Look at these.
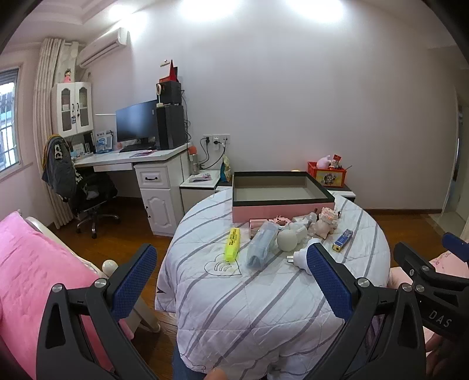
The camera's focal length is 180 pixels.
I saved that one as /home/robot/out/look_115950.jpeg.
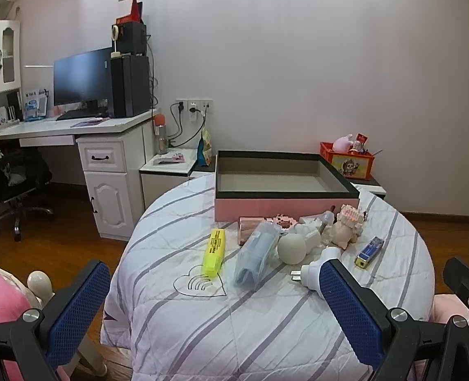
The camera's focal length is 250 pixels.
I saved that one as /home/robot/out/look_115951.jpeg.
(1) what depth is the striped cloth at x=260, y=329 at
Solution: 0.25 m
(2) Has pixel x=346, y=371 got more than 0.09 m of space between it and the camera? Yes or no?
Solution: Yes
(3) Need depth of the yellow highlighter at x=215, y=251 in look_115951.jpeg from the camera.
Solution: 0.36 m
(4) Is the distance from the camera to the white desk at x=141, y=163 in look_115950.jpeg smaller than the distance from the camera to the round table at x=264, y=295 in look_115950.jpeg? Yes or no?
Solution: No
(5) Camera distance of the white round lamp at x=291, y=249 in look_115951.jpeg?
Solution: 0.35 m
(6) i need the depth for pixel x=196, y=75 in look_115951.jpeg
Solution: 1.51 m
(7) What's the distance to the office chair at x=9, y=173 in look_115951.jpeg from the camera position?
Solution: 1.21 m
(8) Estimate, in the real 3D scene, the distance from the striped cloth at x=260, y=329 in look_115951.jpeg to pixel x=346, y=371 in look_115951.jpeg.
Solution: 0.12 m
